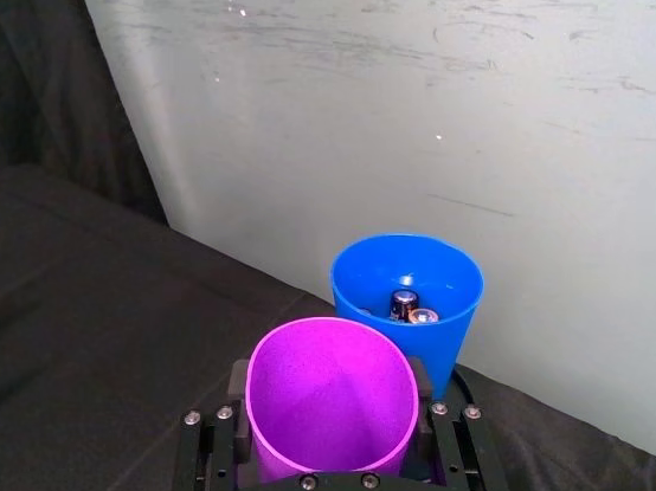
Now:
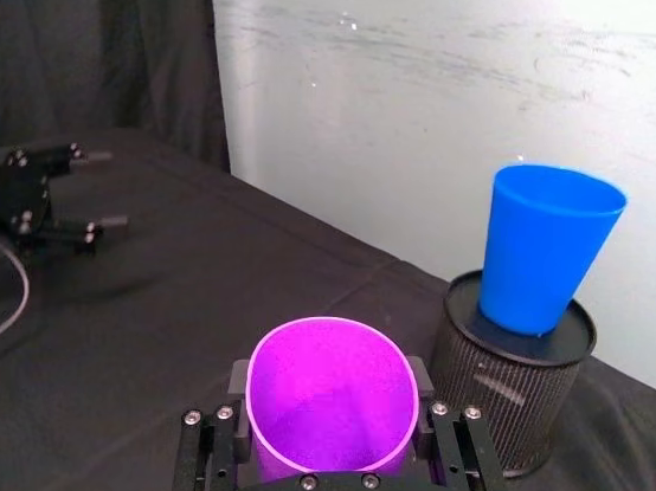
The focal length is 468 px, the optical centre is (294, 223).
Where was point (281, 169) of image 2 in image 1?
[207, 170]
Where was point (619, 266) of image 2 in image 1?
[553, 237]
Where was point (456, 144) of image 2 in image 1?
[371, 129]
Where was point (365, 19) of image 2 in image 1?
[252, 3]
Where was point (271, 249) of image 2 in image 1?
[168, 304]
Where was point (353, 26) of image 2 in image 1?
[242, 12]
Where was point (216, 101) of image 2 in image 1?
[118, 113]
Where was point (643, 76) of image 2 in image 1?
[546, 38]
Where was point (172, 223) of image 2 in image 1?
[60, 289]
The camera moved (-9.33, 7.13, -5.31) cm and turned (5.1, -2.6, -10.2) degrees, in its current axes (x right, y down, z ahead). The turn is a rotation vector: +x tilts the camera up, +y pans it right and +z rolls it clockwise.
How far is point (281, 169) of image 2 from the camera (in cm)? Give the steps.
Same point in image 1: (207, 170)
Lens distortion: small
With the camera's turn undone = (207, 170) rotated by (-5.1, 2.6, 10.2) degrees = (236, 199)
Shift in x = 236 - 281 = -45 px
Pixels from centre = 236 - 294 = -58 px
Depth = (focal length * move right - pixels from centre * move ahead) / shift = (468 * (-9.33) - (-58) * (-5.31)) / (-45) = (-4366.44 - 307.98) / (-45) = -4674.42 / (-45) = 103.9 cm
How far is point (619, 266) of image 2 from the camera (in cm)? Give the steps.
Same point in image 1: (553, 237)
Lens distortion: small
With the camera's turn undone = (553, 237) rotated by (-5.1, 2.6, 10.2) degrees = (574, 329)
Shift in y = 329 - 266 = 63 px
Pixels from centre = 329 - 223 = 106 px
Depth = (focal length * move down - pixels from centre * move ahead) / shift = (468 * 7.13 - 106 * (-5.31)) / 63 = (3336.84 - (-562.86)) / 63 = 3899.7 / 63 = 61.9 cm
